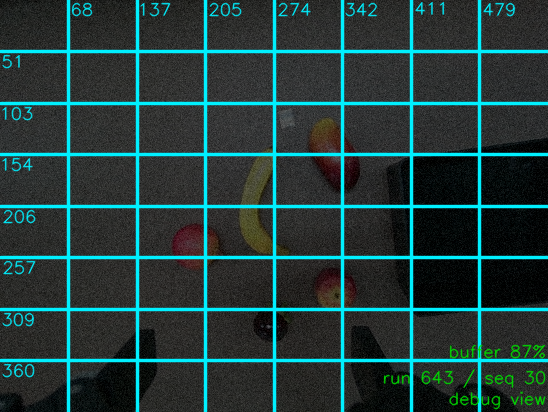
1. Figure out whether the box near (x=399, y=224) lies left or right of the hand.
right
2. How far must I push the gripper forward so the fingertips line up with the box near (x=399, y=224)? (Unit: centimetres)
35.3 cm
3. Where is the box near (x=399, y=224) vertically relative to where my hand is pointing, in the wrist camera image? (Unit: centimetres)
up by 0.9 cm
